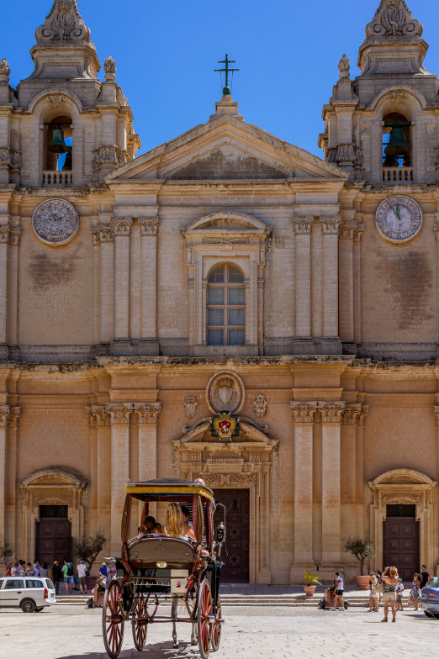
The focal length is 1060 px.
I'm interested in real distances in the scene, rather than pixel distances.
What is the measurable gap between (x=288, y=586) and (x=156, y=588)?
1947 cm

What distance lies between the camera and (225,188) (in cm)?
3833

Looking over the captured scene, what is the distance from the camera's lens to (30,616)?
3007cm

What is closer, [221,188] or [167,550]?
[167,550]

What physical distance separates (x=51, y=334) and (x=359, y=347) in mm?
11382

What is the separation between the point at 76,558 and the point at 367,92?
2051 cm

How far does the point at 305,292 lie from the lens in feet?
123

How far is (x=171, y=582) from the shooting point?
17618 mm

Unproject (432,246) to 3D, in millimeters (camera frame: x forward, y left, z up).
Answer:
(38987, -7869, 3058)

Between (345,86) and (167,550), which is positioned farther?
(345,86)

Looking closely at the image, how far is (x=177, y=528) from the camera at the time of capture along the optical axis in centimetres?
1960

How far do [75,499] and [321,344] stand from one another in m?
10.5

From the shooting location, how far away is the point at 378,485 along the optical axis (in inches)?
1477

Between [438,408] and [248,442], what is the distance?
22.8 ft

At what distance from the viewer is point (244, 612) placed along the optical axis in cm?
3110

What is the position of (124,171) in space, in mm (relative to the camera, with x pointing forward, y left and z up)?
(38178, 3449, 5730)

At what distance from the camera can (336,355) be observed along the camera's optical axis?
1439 inches

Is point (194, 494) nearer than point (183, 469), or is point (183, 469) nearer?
point (194, 494)

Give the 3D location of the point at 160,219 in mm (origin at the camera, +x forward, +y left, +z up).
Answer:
(38409, 2155, 3990)

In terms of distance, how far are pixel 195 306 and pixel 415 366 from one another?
26.8ft

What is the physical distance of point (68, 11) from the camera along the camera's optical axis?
139 ft
